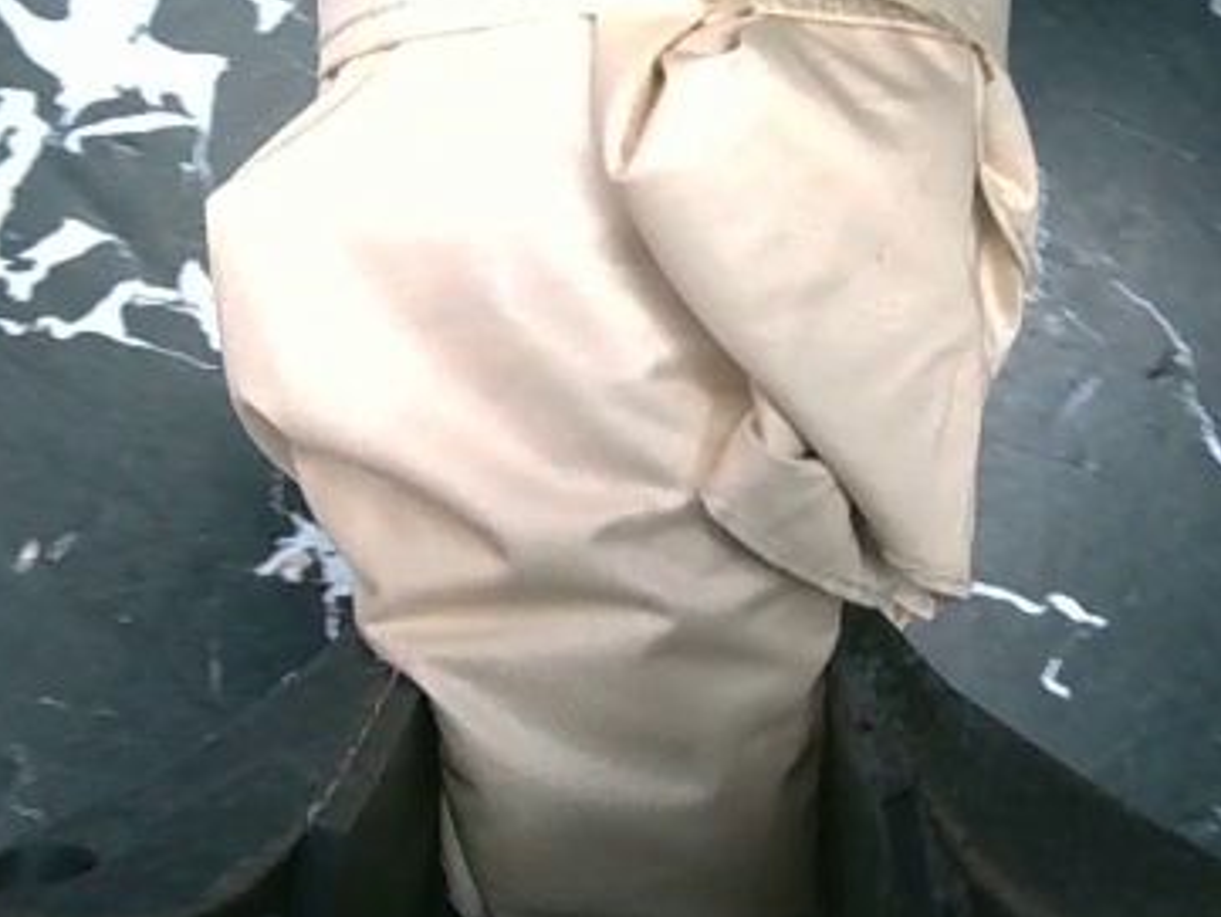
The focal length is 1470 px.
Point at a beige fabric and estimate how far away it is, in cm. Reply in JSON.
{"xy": [620, 252], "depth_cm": 10.3}
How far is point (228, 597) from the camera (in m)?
0.151
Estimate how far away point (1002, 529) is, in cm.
16.0
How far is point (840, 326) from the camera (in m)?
0.105
